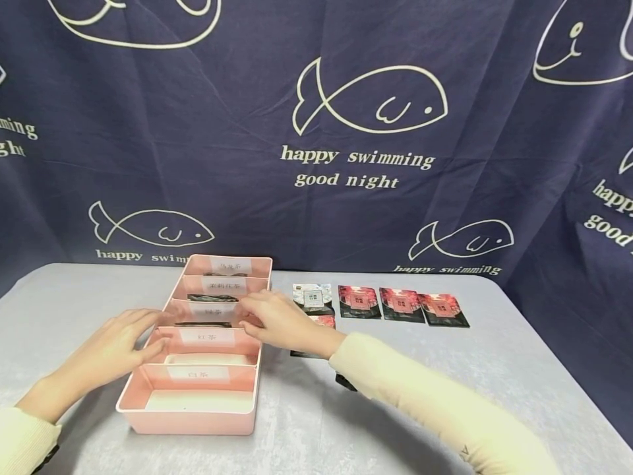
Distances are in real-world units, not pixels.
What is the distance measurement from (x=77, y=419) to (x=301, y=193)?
479 millimetres

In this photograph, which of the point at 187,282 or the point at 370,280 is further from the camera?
the point at 370,280

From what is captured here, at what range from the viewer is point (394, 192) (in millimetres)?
562

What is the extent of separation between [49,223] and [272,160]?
0.478 m

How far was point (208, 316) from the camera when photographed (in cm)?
51.6

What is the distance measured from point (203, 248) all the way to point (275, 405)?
1.141 feet

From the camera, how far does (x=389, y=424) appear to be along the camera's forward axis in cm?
43.5

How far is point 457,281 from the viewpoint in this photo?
0.711 m

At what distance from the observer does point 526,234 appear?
0.674 m

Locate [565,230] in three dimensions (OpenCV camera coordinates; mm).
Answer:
(435, -13, 556)

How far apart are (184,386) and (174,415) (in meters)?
0.048

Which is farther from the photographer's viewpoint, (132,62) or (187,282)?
(187,282)

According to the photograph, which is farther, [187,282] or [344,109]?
[187,282]

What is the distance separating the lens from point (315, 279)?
2.211ft

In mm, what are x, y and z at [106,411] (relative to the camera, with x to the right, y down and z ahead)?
(-282, 259, 407)

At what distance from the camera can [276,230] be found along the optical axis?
0.596m

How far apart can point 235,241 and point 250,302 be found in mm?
220

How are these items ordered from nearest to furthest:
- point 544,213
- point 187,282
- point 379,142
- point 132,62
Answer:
point 132,62
point 379,142
point 187,282
point 544,213

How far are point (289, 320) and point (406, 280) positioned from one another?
0.381 m

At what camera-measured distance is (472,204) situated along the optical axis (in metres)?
0.611

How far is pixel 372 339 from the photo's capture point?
368 mm

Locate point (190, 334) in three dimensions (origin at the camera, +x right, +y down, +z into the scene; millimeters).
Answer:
(-190, 163, 462)

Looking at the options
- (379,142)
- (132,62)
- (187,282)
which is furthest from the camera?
(187,282)
